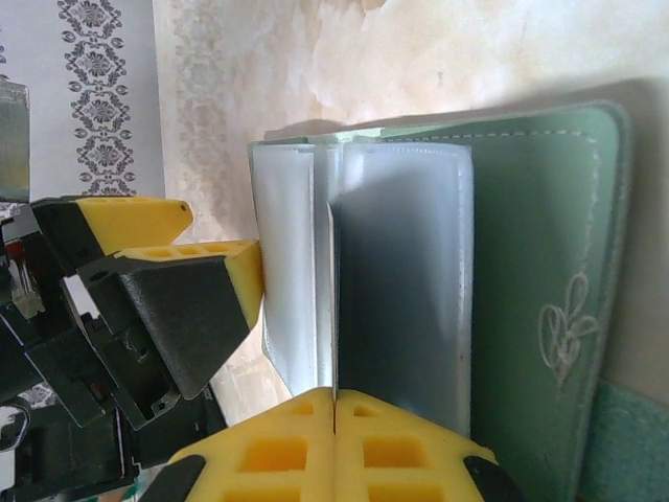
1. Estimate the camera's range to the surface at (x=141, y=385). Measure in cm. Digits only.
15
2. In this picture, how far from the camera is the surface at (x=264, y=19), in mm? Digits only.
178
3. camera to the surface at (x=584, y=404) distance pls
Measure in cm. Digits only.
7
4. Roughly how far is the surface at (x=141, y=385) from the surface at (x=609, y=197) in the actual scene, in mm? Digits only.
158
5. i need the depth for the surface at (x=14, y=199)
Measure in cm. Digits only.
15
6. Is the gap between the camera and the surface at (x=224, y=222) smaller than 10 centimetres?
no
